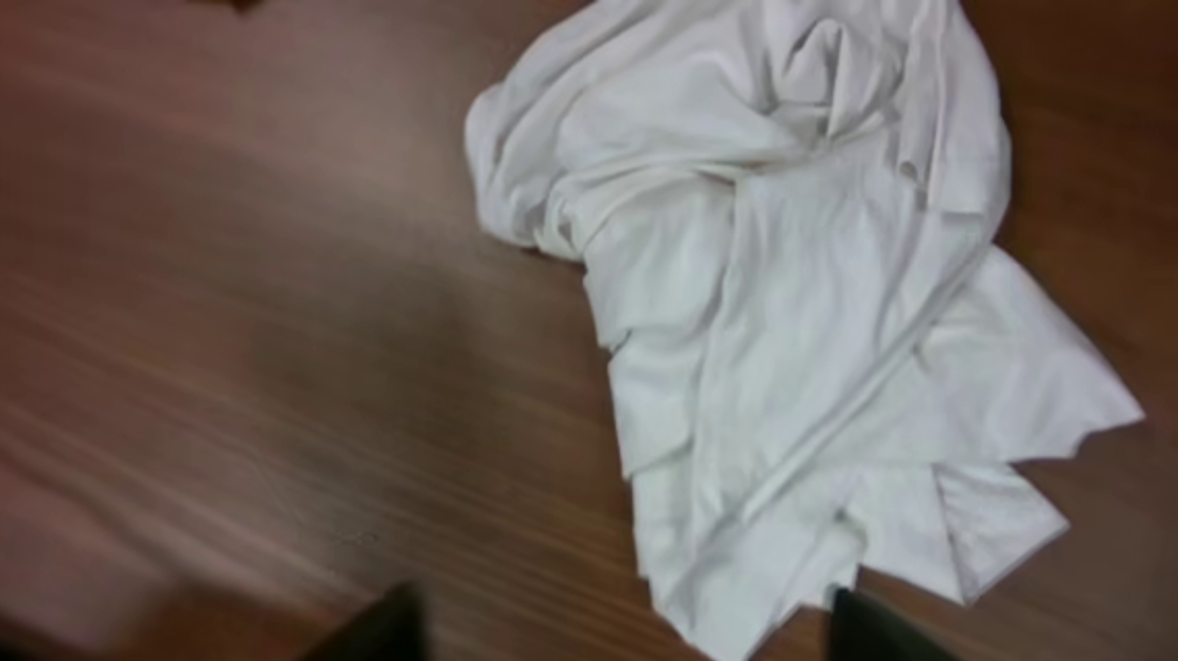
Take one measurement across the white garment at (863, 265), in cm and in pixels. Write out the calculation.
Actual size ≈ 20.8 cm
Endpoints: (610, 376), (1004, 204)
Size in the image = sqrt((1004 - 610)^2 + (376 - 204)^2) = 430 px
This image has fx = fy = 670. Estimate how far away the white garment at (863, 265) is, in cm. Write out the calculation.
Distance = focal length * actual size / size in the image = 670 * 20.8 / 430 = 32.4 cm
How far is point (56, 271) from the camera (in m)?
0.424
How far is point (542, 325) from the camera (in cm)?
37.8
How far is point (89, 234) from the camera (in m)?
0.420
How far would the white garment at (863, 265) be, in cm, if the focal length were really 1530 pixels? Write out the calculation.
Distance = focal length * actual size / size in the image = 1530 * 20.8 / 430 = 74.0 cm
